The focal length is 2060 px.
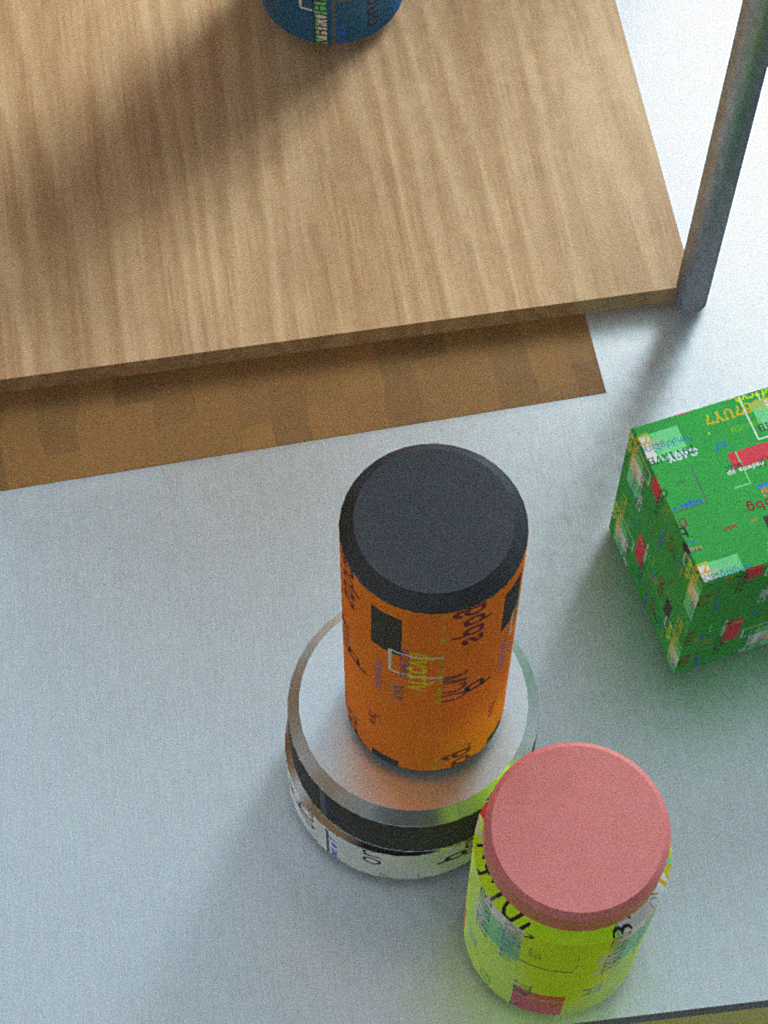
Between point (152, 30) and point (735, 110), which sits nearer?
point (735, 110)

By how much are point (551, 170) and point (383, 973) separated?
344 millimetres

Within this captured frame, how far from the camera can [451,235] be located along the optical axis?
2.785ft

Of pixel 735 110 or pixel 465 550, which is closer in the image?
pixel 465 550

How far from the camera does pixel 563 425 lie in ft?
2.69

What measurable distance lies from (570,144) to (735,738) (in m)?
0.27

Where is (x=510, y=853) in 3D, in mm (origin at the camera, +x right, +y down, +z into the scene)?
(38, 103, 621)

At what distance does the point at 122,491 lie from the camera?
80.6 cm

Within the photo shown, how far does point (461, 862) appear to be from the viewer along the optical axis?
2.393 ft

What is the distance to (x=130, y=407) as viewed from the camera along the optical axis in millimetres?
823

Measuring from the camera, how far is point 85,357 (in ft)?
2.70

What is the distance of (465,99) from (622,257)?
0.336ft

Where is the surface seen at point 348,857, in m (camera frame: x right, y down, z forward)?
(-0.012, 0.121, 0.724)

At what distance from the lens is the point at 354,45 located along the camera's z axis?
2.934 ft

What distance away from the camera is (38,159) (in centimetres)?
86.6

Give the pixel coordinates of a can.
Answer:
(429, 602)

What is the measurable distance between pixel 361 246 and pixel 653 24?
0.591 feet
